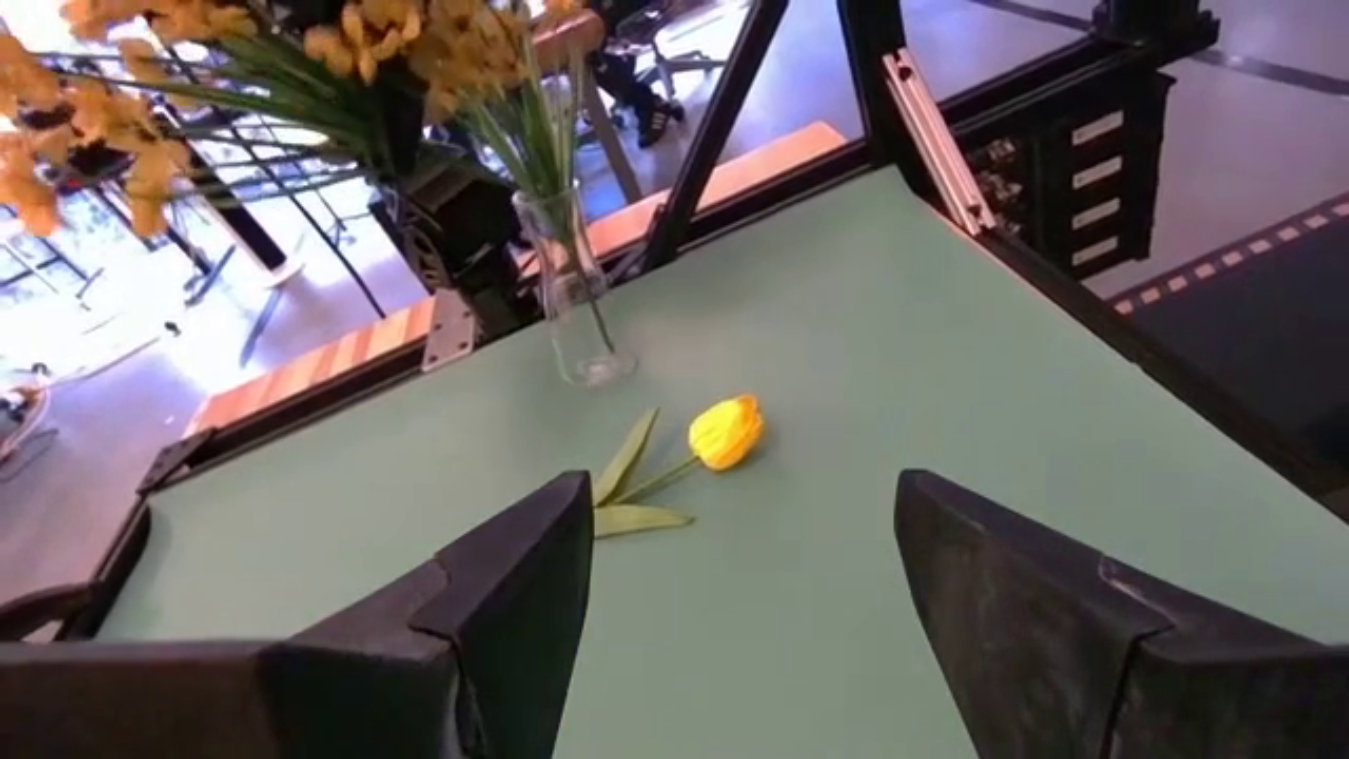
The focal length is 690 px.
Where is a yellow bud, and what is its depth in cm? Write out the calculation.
Position in the image: (724, 431)
Opposite edges: (691, 452), (764, 415)
Size in the image = sqrt((764 - 691)**2 + (452 - 415)**2) = 82 px
Actual size ~ 4.8 cm
Depth = focal length * actual size / size in the image = 690 * 4.8 / 82 = 40.4 cm
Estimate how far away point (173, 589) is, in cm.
51.3
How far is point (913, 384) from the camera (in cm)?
40.4
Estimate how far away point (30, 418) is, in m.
3.20
